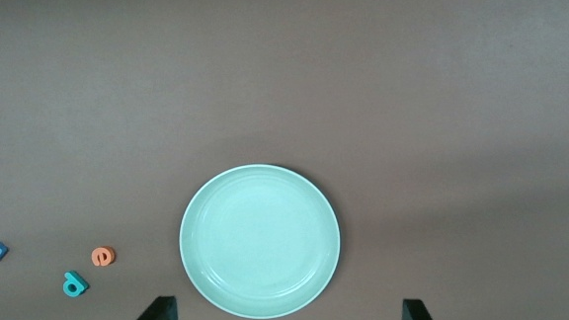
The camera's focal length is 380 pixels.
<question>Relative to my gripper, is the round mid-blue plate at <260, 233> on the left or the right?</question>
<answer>left</answer>
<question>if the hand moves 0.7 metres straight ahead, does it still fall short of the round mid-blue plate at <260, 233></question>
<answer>no</answer>
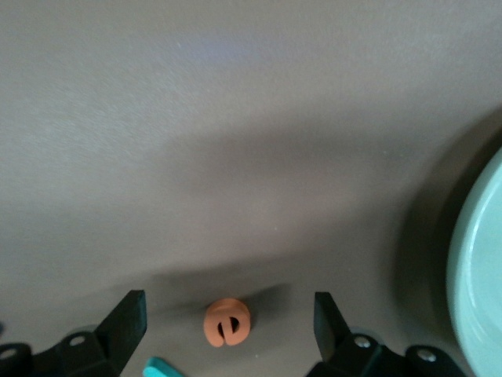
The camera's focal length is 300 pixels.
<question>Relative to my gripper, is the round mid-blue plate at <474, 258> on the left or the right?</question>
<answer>right</answer>
